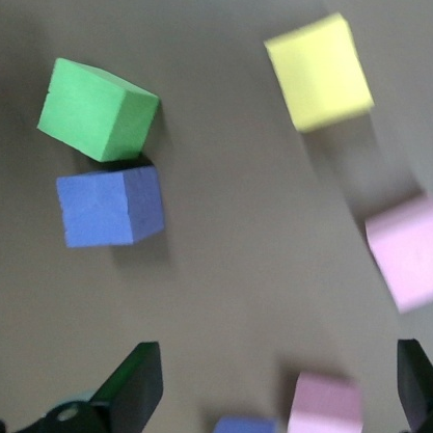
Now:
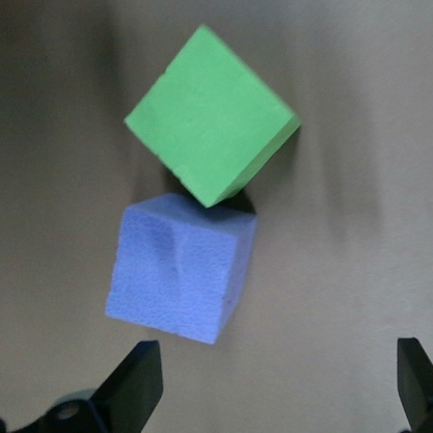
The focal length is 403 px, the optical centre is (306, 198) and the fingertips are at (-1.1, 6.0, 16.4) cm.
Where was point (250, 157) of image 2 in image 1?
[111, 123]
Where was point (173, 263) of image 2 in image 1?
[94, 201]
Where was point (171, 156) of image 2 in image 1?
[69, 138]
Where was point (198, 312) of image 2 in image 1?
[117, 225]
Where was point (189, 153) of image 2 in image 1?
[78, 133]
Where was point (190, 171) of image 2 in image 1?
[83, 144]
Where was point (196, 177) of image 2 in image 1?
[87, 146]
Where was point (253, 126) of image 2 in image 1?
[107, 104]
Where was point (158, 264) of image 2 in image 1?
[85, 205]
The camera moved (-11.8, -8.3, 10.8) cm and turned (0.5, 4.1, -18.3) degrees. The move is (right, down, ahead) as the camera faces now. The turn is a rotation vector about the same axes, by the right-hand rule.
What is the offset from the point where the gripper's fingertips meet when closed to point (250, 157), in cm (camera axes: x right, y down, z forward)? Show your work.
Match in image 1: (111, 123)
Lens distortion: small
With the camera's turn undone = (111, 123) rotated by (-0.5, -4.1, 18.3) degrees = (110, 60)
Parallax in x = 110 − 250 = -140 px
Pixels from centre = 110 − 306 = -196 px
Depth = (focal length × move right − pixels from centre × move ahead) ÷ parallax = (403 × (-11.8) − (-196) × 10.8) ÷ (-140) = (-4755.4 − (-2116.8)) ÷ (-140) = -2638.6 ÷ (-140) = 18.8 cm
Right of the camera = (x − centre x) × depth ÷ focal length = (250 − 306) × 18.8 ÷ 403 = -2.6 cm
Down from the camera = (y − centre y) × depth ÷ focal length = (157 − 198) × 18.8 ÷ 403 = -1.9 cm
From the fingertips = (right, down, depth) − fingertips = (-2.6, -1.9, 18.8) − (-1.1, 6.0, 16.4) = (-1.5, -7.9, 2.4) cm
Is that point where the fingertips would close? no
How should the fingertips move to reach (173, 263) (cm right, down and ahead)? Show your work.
Match in image 1: (94, 201)
Lens distortion: small
With the camera's turn undone = (94, 201) rotated by (-0.5, -4.1, 18.3) degrees = (66, 131)
Parallax in y = 131 − 263 = -132 px
Pixels from centre = 131 − 198 = -67 px
Depth = (focal length × move down − pixels from centre × move ahead) ÷ parallax = (403 × (-8.3) − (-67) × 10.8) ÷ (-132) = (-3344.9 − (-723.6)) ÷ (-132) = -2621.3 ÷ (-132) = 19.9 cm
Right of the camera = (x − centre x) × depth ÷ focal length = (173 − 306) × 19.9 ÷ 403 = -6.6 cm
Down from the camera = (y − centre y) × depth ÷ focal length = (263 − 198) × 19.9 ÷ 403 = 3.2 cm
From the fingertips = (right, down, depth) − fingertips = (-6.6, 3.2, 19.9) − (-1.1, 6.0, 16.4) = (-5.5, -2.8, 3.5) cm
Is that point where the fingertips would close? no
